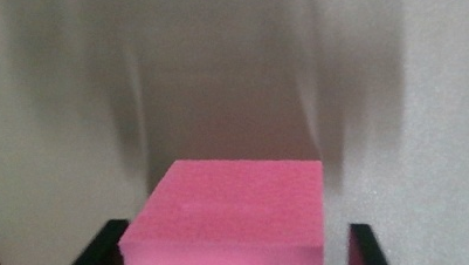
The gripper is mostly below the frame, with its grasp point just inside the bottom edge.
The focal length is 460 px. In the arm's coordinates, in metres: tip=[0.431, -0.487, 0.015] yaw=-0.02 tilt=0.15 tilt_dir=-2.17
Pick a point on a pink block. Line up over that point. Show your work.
Pink block: pixel (223, 246)
Going straight down, the gripper lands at: (239, 254)
Gap right in the image ≈ 0.001 m
Gap up in the image ≈ 0.027 m
Image right, in the arm's axes = (cos(yaw), sin(yaw)) = (cos(-0.02), sin(-0.02)) = (1.000, -0.020)
Image up, in the arm's axes = (-sin(yaw), cos(yaw)) = (0.020, 1.000)
Move = gap right · image right + gap up · image up = 0.001 · (1.000, -0.020) + 0.027 · (0.020, 1.000) = (0.002, 0.027) m
Goal = tip + move = (0.431, -0.487) + (0.002, 0.027) = (0.433, -0.460) m
Distance to move = √(0.002² + 0.027²) = 0.027 m
Already lined up (within 0.02 m)? 0.027 ≥ 0.02, so no
